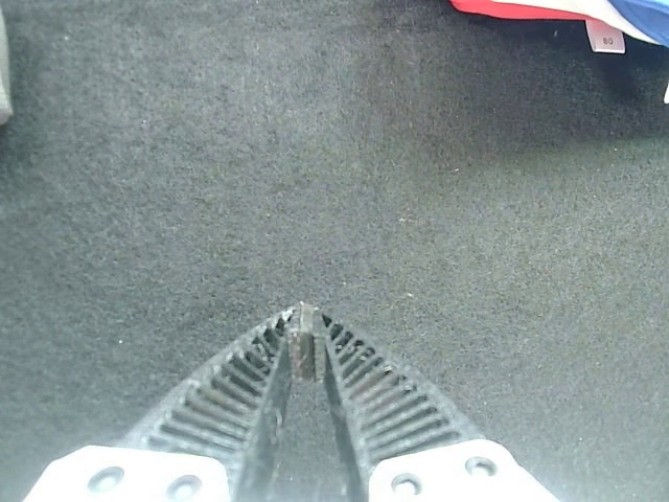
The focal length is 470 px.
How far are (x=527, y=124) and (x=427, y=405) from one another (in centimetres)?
13.8

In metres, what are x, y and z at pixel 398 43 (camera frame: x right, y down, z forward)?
(0.027, -0.078, 0.185)

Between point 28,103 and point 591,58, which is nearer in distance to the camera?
point 28,103

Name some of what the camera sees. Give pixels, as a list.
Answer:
- red shirt [491,7]

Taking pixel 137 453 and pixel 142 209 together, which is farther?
pixel 142 209

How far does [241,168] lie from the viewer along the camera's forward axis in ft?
0.528

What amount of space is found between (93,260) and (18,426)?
0.050 meters

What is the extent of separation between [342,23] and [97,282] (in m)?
0.127

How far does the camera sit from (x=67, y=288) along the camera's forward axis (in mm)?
142

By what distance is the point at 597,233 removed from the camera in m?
0.185

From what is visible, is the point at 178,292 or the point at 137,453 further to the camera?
the point at 178,292

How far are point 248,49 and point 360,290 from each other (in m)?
0.095

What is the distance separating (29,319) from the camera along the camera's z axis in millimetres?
139

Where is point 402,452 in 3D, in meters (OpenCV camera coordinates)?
(0.013, 0.036, 0.082)

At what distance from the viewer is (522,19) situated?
0.200 metres

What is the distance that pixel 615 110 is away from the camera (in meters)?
0.199

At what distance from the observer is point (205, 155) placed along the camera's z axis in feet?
0.523

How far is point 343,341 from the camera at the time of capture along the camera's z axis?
0.113m
